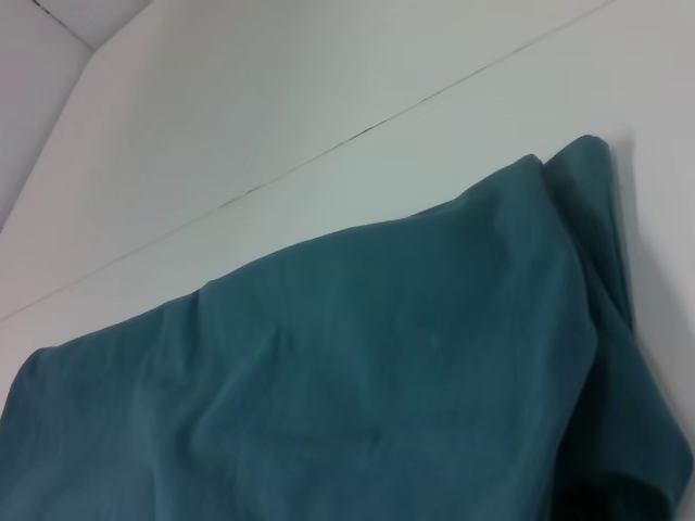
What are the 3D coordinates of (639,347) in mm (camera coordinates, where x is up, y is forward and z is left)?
(-31, 242, -104)

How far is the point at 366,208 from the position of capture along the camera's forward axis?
39.5 cm

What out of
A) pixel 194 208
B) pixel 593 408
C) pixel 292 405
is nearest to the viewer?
pixel 593 408

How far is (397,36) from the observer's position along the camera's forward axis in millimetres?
484

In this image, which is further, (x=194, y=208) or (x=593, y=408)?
(x=194, y=208)

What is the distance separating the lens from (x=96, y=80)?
3.495ft

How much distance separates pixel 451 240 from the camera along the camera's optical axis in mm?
325

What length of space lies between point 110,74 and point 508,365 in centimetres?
93.7

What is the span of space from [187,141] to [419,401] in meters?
0.459

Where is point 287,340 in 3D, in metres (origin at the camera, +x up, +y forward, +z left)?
(-0.043, 0.370, 0.037)

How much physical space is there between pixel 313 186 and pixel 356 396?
185mm

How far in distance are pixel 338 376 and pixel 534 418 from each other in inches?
4.37

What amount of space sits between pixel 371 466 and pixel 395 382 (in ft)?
0.128

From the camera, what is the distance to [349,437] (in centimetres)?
30.0

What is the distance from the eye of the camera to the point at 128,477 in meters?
0.405

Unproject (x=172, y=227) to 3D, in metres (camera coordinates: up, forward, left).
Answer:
(0.032, 0.572, 0.157)

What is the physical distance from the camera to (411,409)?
0.942 ft

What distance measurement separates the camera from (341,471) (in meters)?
0.293

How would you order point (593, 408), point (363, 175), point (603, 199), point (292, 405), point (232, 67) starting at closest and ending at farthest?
1. point (593, 408)
2. point (603, 199)
3. point (292, 405)
4. point (363, 175)
5. point (232, 67)

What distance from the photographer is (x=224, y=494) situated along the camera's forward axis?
32.9cm

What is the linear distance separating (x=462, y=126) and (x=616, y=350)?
0.578 feet

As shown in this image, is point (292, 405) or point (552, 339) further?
point (292, 405)

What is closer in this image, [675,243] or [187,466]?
[675,243]
